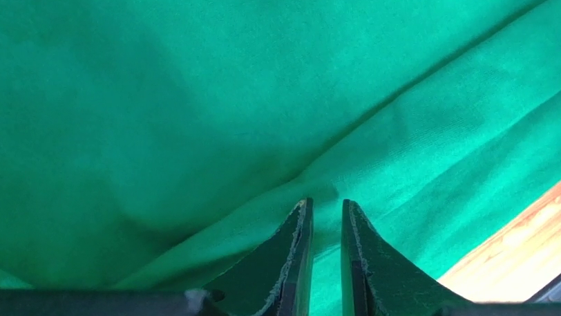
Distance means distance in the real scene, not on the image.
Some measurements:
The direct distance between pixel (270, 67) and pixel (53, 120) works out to 2.6 inches.
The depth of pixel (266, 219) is 6.2 inches.
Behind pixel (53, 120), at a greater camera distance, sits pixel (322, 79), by 0.8 inches.
